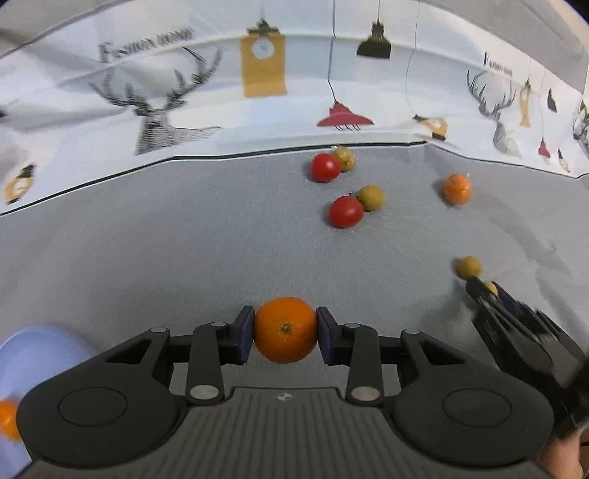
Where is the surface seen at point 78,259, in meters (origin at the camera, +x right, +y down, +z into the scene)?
(-0.199, 0.012, 0.207)

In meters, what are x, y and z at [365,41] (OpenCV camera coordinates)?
(0.113, -0.292, 0.300)

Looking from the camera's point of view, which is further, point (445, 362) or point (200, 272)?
point (200, 272)

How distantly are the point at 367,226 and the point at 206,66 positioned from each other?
0.289m

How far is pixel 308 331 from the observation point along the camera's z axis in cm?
12.5

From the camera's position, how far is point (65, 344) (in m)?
0.151

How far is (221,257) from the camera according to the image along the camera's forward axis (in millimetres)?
228

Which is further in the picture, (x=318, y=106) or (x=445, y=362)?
(x=318, y=106)

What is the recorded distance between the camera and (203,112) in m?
0.320

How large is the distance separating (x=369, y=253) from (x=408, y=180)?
11.9cm

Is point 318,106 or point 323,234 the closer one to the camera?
point 323,234

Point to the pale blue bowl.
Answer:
(41,350)

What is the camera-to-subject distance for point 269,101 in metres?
0.335

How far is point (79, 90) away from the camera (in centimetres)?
24.7

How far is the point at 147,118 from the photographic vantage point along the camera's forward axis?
30.9cm

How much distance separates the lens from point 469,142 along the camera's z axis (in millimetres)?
362

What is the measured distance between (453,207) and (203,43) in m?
0.375

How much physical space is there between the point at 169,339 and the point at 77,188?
0.278 metres
